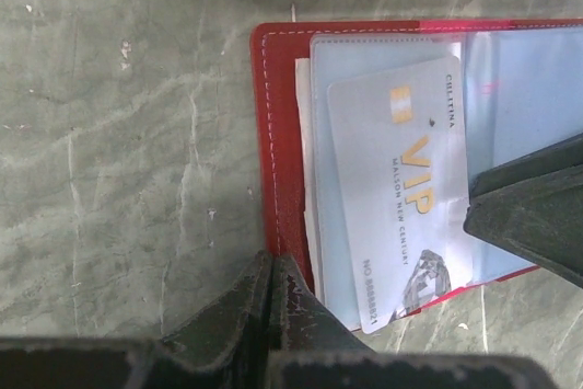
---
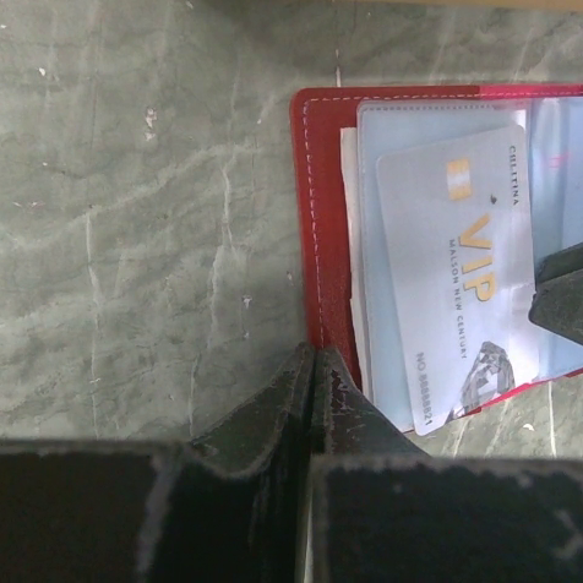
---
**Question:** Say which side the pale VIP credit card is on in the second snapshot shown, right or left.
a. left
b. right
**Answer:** b

